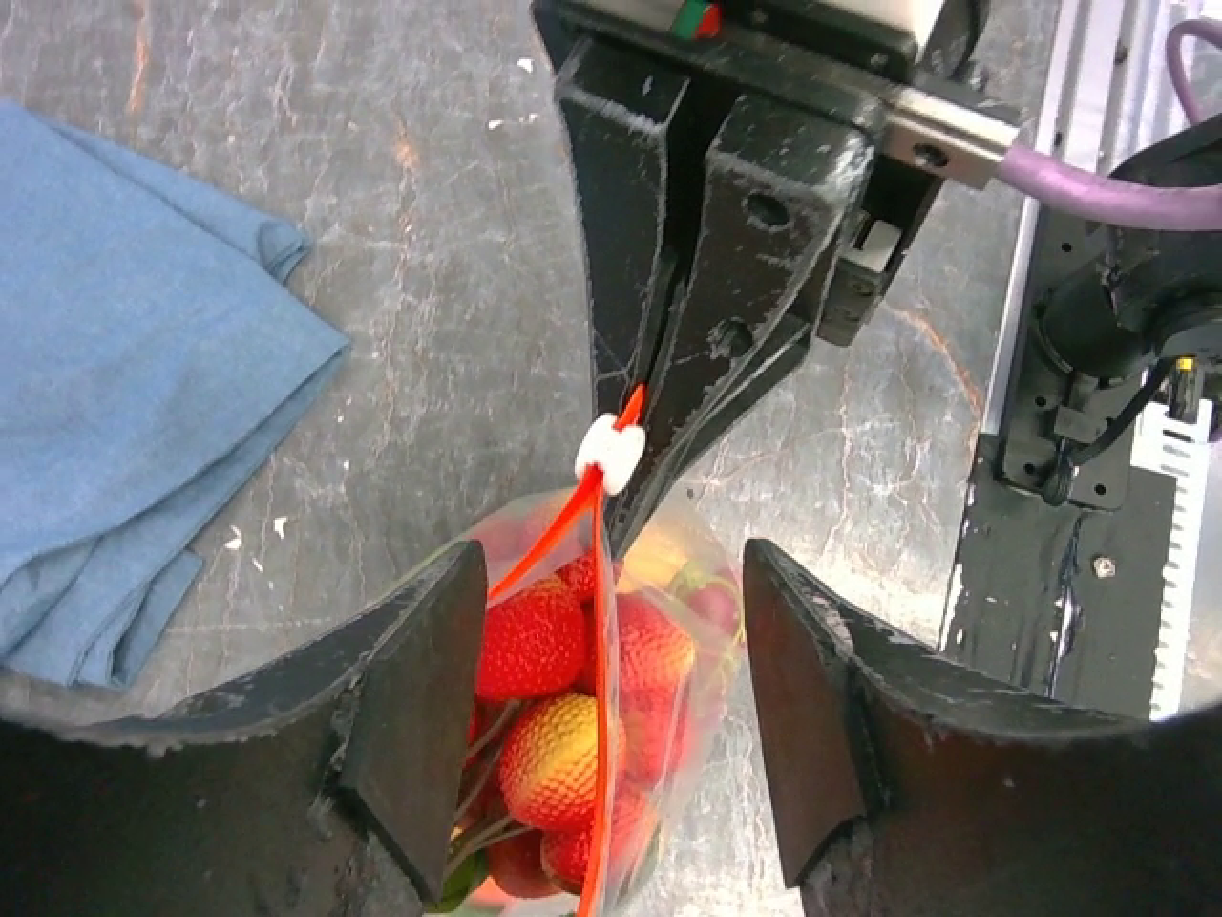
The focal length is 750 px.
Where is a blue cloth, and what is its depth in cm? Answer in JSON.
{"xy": [163, 358], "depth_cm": 39.0}
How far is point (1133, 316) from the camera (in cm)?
33.0
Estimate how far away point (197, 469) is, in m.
0.376
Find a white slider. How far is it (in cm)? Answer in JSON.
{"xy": [608, 447], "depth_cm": 16.6}
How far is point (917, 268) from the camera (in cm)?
44.0
